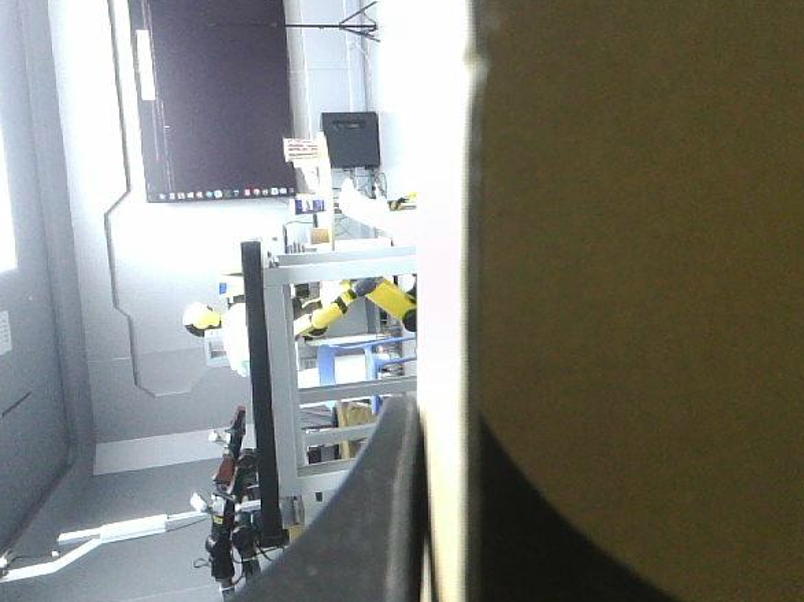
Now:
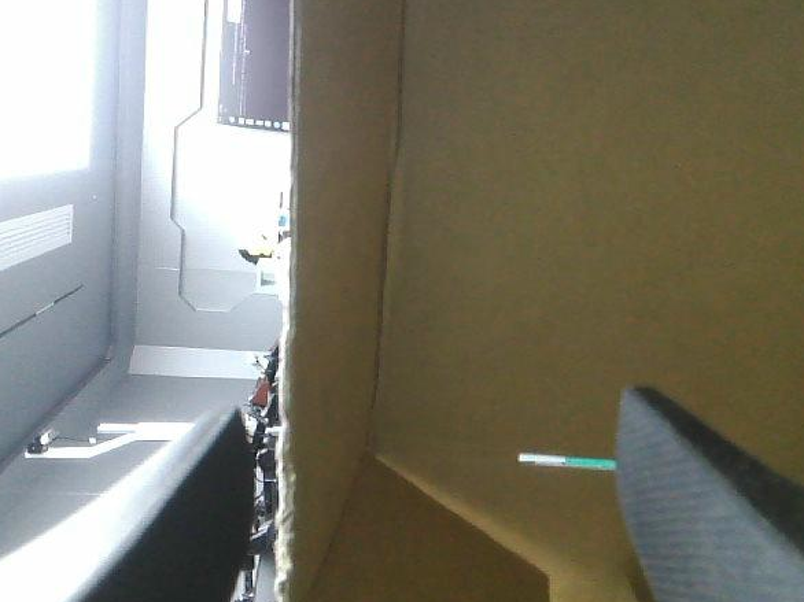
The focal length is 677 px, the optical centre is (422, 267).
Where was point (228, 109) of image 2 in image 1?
[156, 186]
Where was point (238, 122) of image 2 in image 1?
[168, 198]
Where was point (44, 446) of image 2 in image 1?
[3, 569]
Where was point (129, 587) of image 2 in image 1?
on the gripper
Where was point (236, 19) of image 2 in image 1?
[151, 97]
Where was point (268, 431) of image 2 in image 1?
[238, 508]
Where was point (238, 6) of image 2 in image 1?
[150, 83]
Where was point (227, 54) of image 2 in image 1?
[147, 133]
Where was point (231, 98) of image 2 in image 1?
[158, 175]
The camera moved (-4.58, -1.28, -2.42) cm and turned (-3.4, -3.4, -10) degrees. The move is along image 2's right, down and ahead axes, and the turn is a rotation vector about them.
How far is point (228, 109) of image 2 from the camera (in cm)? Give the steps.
Match in image 1: (156, 186)
Lens distortion: small
With the camera's turn undone = (156, 186) rotated by (3.4, 3.4, 10) degrees = (220, 106)
Parallax in x = 220 - 228 = -8 px, too small to triangulate
Estimated depth ≈ 566.9 cm
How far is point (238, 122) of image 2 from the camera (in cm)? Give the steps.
Match in image 1: (168, 198)
Lens distortion: small
With the camera's turn undone = (168, 198) rotated by (3.4, 3.4, 10) degrees = (230, 120)
Parallax in x = 230 - 238 = -8 px, too small to triangulate
Estimated depth ≈ 570.8 cm
